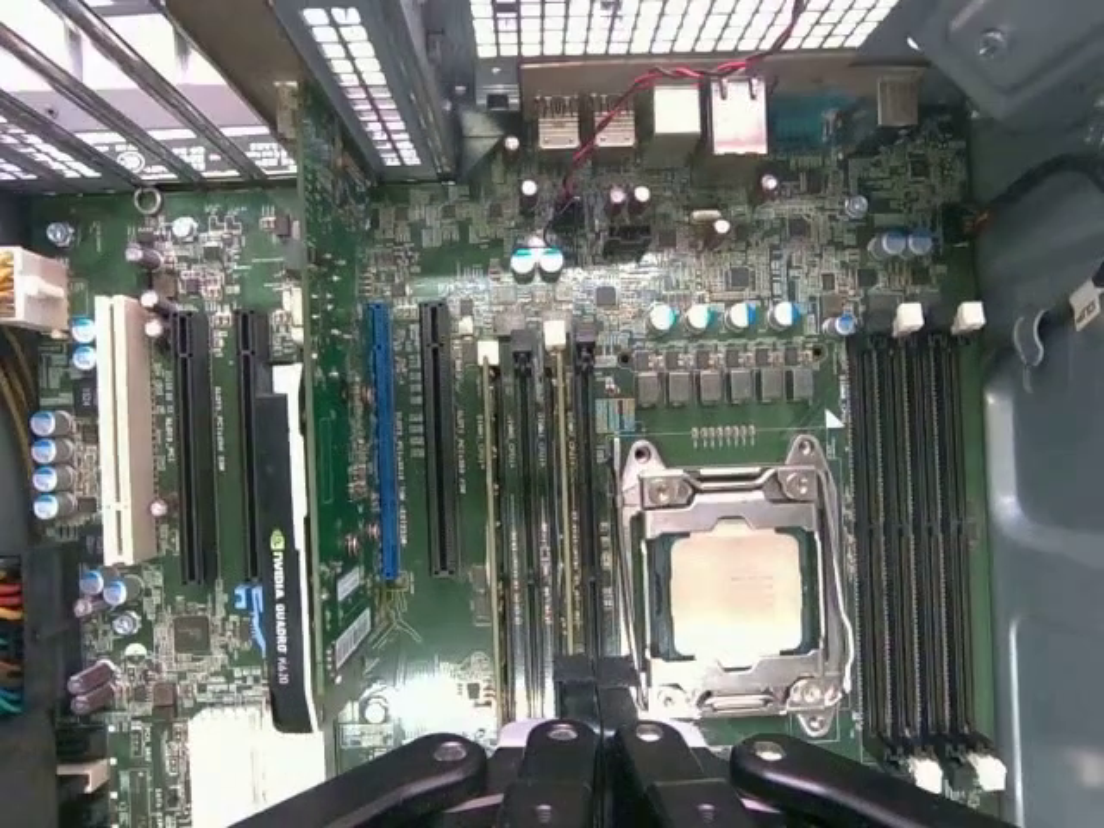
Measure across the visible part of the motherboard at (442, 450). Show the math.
Physical size ≈ 31.1 cm
Edges: (63, 463), (980, 434)
Size in pixels = √((980 − 63)² + (463 − 434)²) = 917 px
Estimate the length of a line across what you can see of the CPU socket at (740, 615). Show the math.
Physical size ≈ 8.4 cm
Edges: (724, 466), (751, 715)
Size in pixels = √((751 − 724)² + (715 − 466)²) = 250 px
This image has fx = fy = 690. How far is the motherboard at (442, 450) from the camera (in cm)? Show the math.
Depth = focal length × physical size / size in pixels = 690 × 31.1 / 917 = 23.4 cm
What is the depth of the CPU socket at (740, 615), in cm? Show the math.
Depth = focal length × physical size / size in pixels = 690 × 8.4 / 250 = 23.2 cm
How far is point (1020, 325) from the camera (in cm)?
21.6
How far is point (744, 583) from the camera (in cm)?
22.5
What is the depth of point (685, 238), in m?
0.23
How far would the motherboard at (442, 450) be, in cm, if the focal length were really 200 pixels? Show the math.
Depth = focal length × physical size / size in pixels = 200 × 31.1 / 917 = 6.8 cm
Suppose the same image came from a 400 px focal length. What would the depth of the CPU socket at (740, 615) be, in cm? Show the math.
Depth = focal length × physical size / size in pixels = 400 × 8.4 / 250 = 13.4 cm
